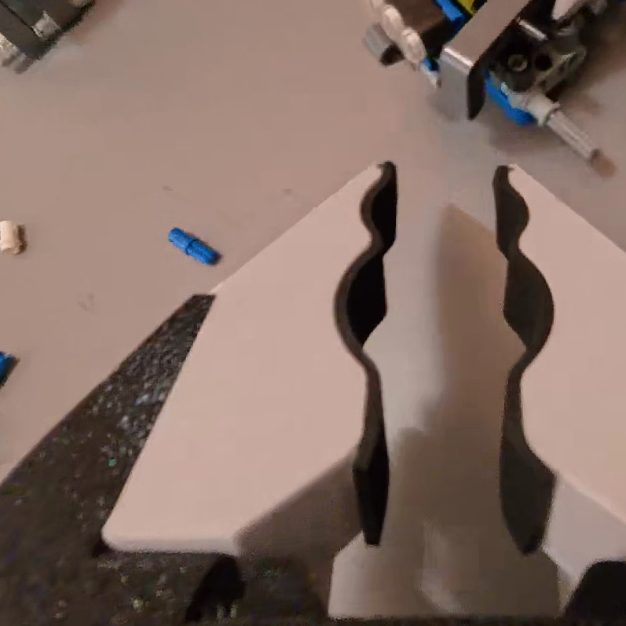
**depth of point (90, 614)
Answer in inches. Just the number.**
2.6

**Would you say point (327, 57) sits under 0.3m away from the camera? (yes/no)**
Yes.

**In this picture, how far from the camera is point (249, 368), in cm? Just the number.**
8.8

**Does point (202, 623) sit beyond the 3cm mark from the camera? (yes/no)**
Yes.

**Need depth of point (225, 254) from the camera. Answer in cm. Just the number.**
19.6

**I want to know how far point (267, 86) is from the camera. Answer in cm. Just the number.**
20.4

